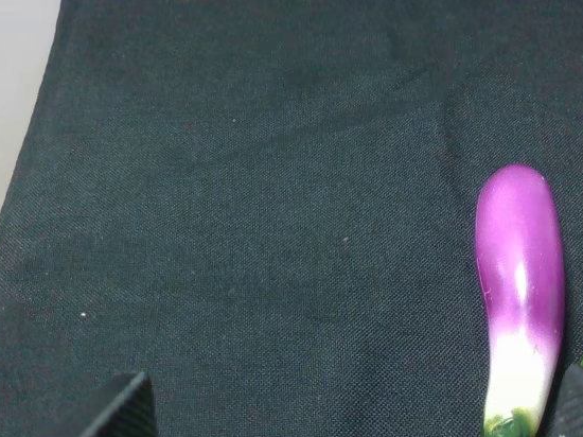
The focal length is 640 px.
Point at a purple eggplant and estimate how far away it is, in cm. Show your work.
Location: (519, 247)
Opposite edges: (488, 327), (562, 328)
Apparent span = √((562 - 488)² + (328 - 327)²) = 74 px
Actual span ≈ 4.0 cm
Distance = focal length × actual span / apparent span = 640 × 4.0 / 74 = 34.6 cm
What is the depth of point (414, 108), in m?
0.480
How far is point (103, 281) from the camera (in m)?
0.409
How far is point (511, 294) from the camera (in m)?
0.359
